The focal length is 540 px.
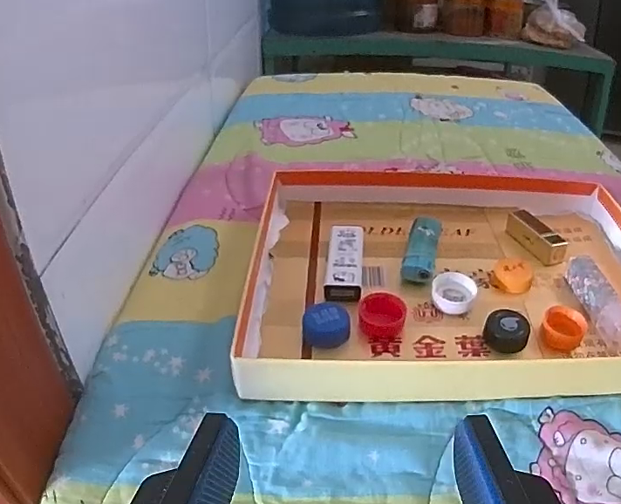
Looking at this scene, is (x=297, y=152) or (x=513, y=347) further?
(x=297, y=152)

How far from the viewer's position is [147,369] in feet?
1.046

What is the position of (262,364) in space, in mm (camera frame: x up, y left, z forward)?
(-59, 26, 278)

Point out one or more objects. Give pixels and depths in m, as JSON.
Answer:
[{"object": "teal tube", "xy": [419, 253], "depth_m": 0.386}, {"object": "white-and-black box", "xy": [345, 262], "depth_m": 0.380}, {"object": "blue cap", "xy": [326, 324], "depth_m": 0.329}, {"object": "black cap", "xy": [507, 331], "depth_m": 0.320}, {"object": "red cap", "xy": [383, 314], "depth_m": 0.354}, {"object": "gold box", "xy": [537, 237], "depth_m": 0.401}]

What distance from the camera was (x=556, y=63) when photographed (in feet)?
3.596

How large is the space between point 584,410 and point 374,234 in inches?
8.75

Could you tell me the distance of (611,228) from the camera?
42.2 cm

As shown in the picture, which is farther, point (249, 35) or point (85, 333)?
point (249, 35)

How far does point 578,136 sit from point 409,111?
0.236 metres

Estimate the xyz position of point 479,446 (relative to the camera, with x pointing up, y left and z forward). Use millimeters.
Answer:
(-40, -35, 103)

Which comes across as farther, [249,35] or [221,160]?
[249,35]

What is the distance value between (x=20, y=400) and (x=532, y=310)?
32.8 centimetres

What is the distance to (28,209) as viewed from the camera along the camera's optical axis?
0.851 feet

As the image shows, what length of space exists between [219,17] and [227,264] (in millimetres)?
446

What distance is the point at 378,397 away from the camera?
0.290m

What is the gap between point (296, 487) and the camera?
0.249 m

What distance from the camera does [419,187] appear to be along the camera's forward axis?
1.530 feet

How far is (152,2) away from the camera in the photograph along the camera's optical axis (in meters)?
0.425
